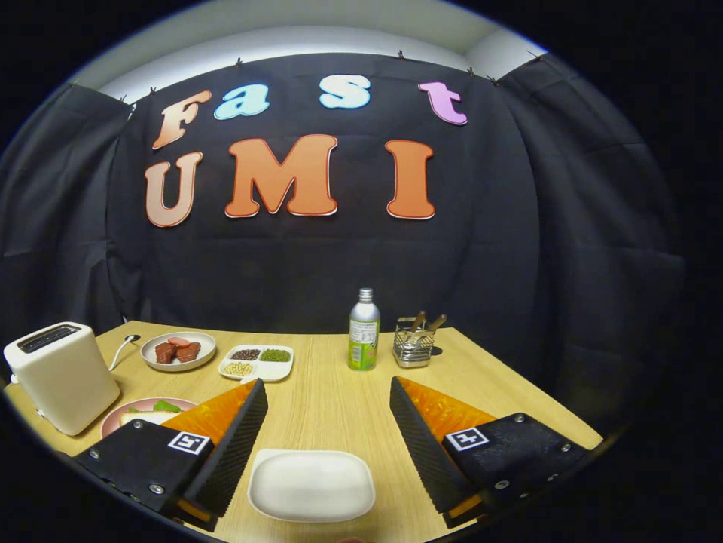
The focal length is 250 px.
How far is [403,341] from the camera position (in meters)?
0.53

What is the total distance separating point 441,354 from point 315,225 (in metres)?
0.56

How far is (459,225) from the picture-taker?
30.02 inches

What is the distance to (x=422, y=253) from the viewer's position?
0.78 meters

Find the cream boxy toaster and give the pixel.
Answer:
[63, 375]

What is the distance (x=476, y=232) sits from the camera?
0.77 metres

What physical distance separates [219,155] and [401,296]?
0.86m

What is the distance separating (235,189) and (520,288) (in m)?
1.05

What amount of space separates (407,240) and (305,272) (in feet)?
1.12

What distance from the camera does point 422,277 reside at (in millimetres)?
791

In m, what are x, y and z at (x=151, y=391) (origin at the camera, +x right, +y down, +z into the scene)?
(-0.411, 0.276, 0.296)

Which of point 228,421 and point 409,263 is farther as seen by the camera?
point 409,263

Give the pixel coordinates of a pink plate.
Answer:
(113, 418)

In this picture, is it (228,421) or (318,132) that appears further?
(318,132)

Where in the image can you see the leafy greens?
(166, 407)

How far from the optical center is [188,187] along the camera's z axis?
0.70 meters

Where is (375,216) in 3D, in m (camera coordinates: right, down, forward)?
(0.046, -0.197, 0.751)

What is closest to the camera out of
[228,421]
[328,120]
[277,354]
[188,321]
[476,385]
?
[228,421]

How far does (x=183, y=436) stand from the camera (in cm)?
5.3

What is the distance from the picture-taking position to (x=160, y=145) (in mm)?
655

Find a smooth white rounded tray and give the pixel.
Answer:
(312, 486)
